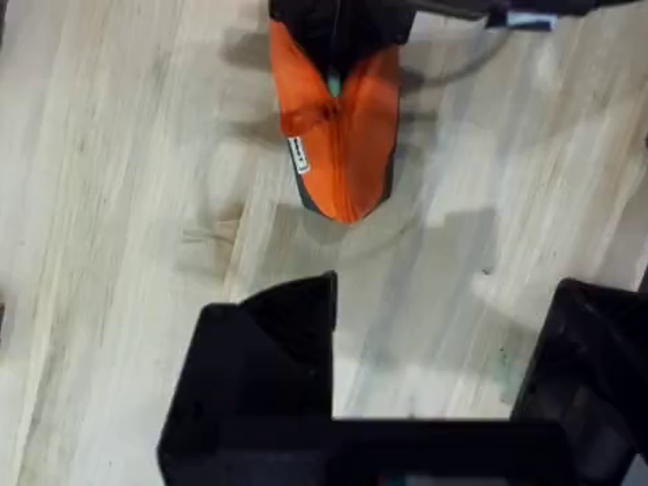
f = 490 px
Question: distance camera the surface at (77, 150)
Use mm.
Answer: 427mm.

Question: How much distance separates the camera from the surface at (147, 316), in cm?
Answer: 44.5cm.

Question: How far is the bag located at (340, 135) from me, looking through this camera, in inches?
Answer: 13.0in.

